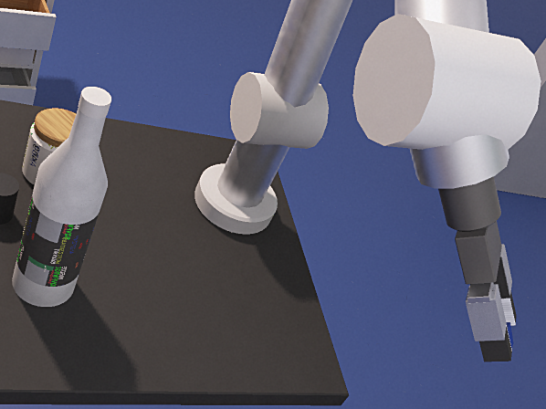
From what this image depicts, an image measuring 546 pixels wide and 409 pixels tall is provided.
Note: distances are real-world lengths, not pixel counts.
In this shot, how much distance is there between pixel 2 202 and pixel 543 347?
193.2 cm

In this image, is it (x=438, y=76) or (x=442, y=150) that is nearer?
(x=438, y=76)

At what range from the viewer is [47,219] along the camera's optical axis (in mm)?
815

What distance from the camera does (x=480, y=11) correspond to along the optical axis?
22.99 inches

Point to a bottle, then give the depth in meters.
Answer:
(64, 208), 0.801 meters

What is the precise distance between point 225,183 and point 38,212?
360mm

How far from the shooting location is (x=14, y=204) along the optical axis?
970mm

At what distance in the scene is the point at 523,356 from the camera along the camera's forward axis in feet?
7.537

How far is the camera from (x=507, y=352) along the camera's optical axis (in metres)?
0.641

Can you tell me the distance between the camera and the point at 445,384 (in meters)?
2.078

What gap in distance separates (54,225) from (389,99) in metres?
0.433

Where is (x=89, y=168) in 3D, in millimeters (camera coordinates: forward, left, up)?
(788, 196, 38)

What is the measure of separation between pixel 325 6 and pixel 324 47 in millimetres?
57

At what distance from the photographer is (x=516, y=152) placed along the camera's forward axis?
111.18 inches

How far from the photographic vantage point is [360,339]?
2080 millimetres

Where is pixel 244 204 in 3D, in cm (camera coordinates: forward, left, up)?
(112.9, 4.4, 0.1)
